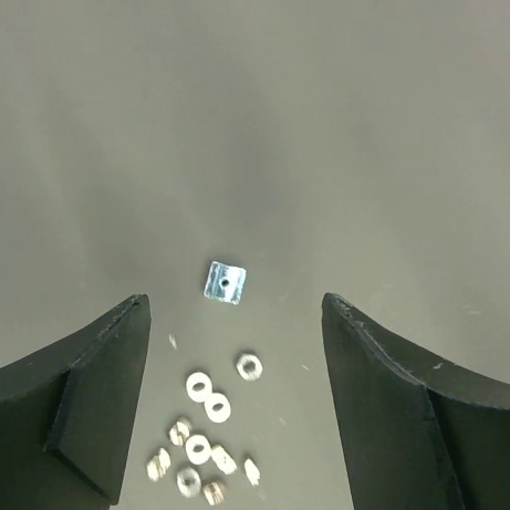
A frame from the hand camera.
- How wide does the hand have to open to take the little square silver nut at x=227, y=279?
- Approximately 2.0 centimetres.
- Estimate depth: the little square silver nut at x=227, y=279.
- Approximately 23.8 centimetres.
